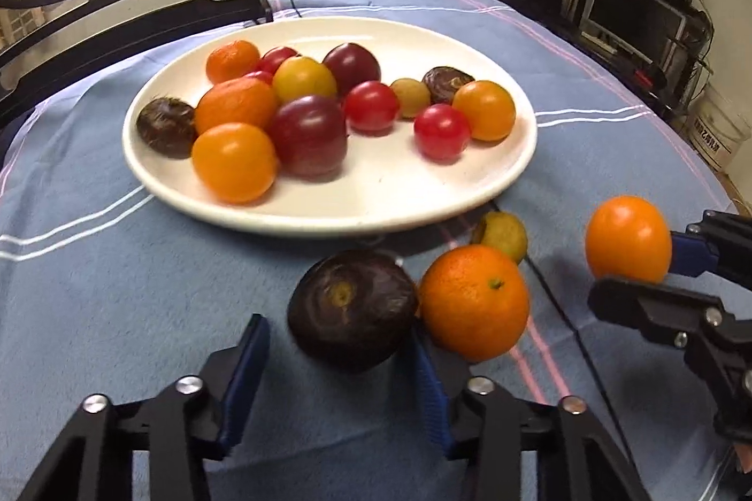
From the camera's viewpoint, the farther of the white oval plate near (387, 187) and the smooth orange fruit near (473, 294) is the white oval plate.
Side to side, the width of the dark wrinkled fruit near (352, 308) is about forty-one millimetres.
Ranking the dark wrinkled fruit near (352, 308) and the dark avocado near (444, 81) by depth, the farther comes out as the dark avocado.
